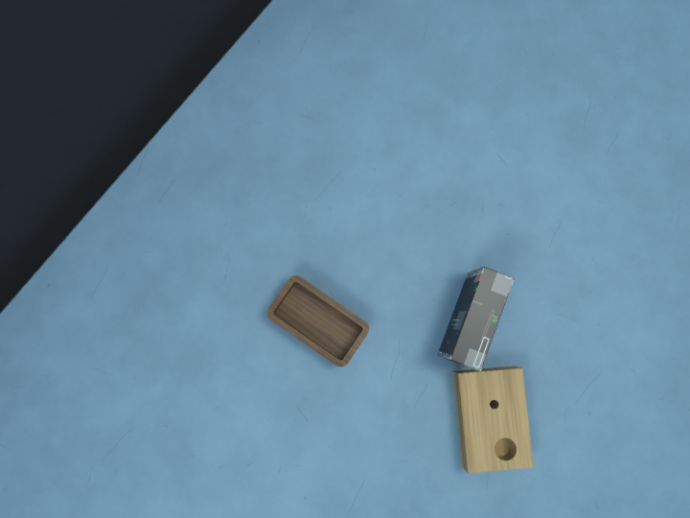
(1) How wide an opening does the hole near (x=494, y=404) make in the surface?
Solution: Roughly 0.9cm.
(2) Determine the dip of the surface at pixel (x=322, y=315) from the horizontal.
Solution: Roughly 0°.
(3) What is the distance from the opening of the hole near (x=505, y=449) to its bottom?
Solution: Roughly 2.0cm.
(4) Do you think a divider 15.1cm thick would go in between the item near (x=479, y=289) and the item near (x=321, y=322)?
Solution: No.
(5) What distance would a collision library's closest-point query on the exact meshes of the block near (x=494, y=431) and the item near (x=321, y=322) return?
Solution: Roughly 10.0cm.
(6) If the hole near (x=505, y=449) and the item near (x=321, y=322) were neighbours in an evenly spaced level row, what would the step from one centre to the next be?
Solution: Roughly 22.9cm.
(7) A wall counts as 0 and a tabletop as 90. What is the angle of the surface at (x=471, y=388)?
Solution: Roughly 90°.
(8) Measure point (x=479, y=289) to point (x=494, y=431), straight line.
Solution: Roughly 14.9cm.
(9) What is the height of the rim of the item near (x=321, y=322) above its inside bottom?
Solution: Roughly 1.8cm.
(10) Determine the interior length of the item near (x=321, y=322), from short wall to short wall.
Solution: Roughly 8.7cm.
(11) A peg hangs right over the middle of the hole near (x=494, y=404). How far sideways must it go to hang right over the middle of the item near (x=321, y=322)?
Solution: Roughly 19.9cm.
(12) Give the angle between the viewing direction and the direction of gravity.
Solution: Roughly 7°.
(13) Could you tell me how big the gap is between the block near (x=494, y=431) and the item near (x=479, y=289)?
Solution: Roughly 0.4cm.
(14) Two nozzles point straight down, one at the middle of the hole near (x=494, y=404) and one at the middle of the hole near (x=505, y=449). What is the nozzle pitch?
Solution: Roughly 4.5cm.
